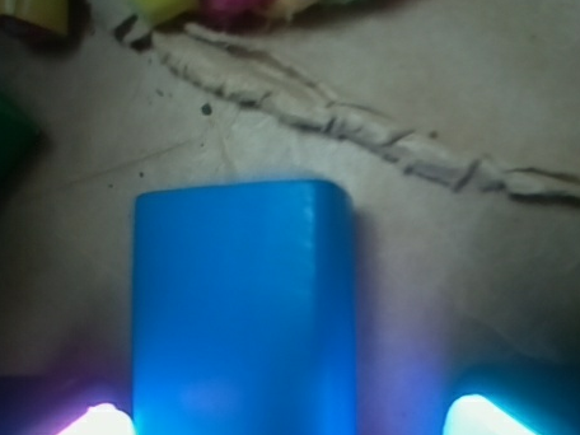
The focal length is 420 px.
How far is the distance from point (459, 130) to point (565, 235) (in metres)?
0.030

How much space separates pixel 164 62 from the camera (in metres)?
0.088

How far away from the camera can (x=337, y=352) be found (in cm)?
6.7

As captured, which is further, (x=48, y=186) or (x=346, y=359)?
(x=48, y=186)

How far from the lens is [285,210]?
2.70 inches

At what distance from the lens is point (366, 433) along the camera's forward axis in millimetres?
78

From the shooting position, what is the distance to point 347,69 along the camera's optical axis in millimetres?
90

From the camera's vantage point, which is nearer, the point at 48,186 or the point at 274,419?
the point at 274,419

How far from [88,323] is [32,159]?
0.038 metres

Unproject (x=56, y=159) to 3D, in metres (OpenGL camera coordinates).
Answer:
(-0.051, 0.013, -0.089)

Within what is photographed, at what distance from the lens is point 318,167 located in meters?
0.085

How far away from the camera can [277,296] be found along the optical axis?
67 millimetres

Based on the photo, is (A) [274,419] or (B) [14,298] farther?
(B) [14,298]

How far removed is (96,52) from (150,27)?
0.055ft

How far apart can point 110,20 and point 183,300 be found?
6.4 cm

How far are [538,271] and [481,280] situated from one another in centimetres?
1.1

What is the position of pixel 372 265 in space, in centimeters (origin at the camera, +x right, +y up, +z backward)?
(1.6, -0.9, -8.2)

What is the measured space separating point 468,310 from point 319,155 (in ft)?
0.138

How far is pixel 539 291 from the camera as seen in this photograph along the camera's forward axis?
81 millimetres

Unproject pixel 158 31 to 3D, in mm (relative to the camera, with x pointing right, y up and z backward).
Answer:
(-27, 38, -85)

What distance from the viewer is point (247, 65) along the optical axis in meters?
0.085
